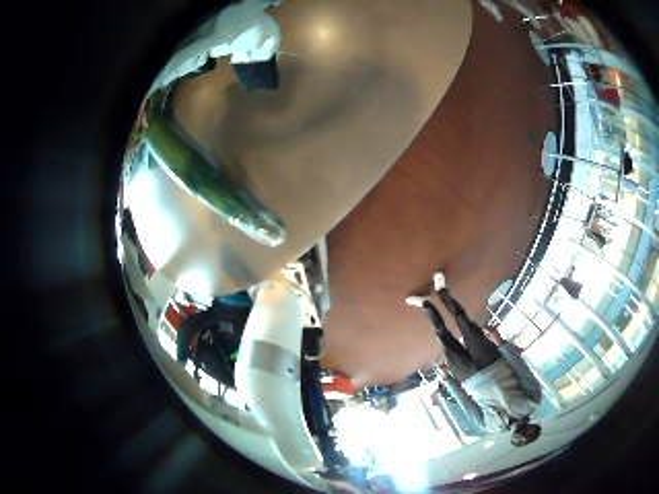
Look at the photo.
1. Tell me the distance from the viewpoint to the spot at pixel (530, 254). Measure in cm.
~199 cm
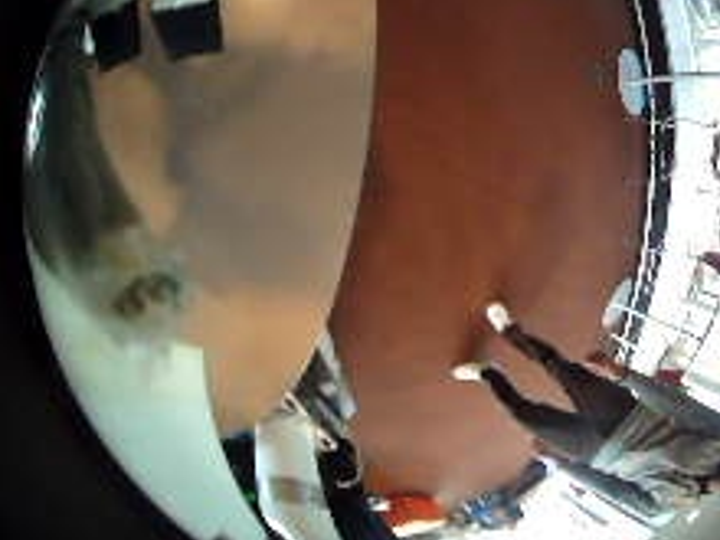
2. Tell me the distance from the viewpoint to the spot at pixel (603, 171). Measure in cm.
~103 cm
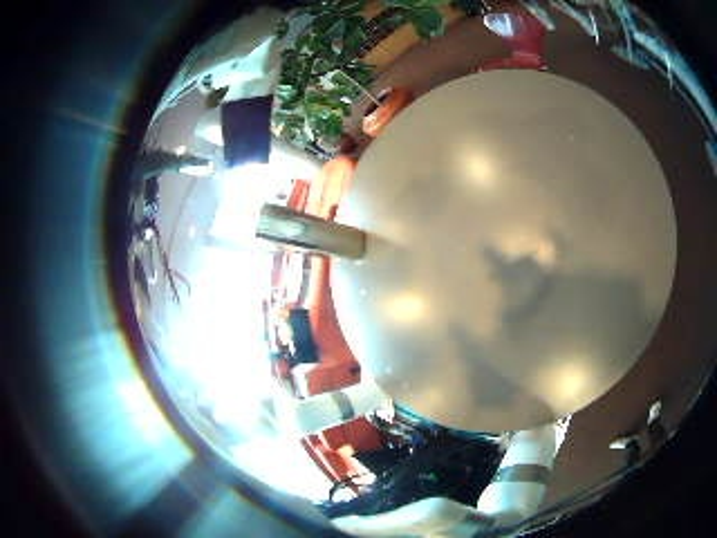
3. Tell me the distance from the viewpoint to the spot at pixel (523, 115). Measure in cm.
~26 cm
